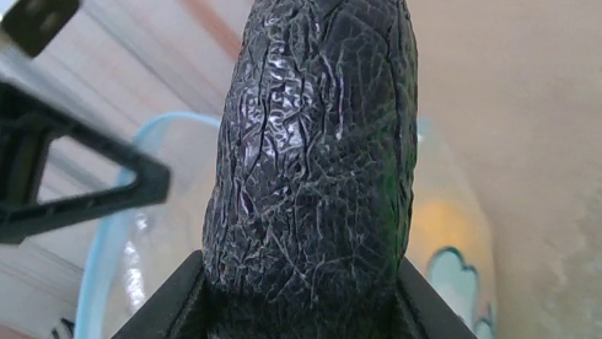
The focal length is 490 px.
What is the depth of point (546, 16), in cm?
52.2
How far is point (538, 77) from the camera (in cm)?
47.8
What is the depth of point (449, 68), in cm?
55.9
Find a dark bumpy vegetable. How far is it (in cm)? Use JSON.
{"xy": [310, 209], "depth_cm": 7.8}
